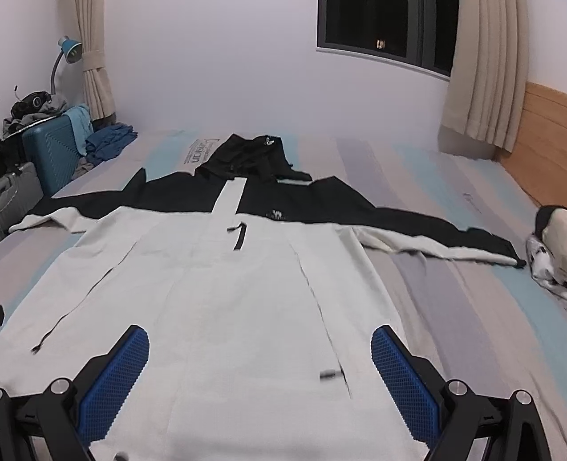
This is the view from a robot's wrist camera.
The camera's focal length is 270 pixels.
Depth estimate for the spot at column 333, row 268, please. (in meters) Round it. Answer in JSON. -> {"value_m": 0.45}
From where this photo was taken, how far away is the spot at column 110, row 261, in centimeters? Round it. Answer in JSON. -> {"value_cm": 42}
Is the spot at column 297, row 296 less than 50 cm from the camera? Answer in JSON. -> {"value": true}
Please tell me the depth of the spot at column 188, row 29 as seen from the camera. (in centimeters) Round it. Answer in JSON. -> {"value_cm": 89}
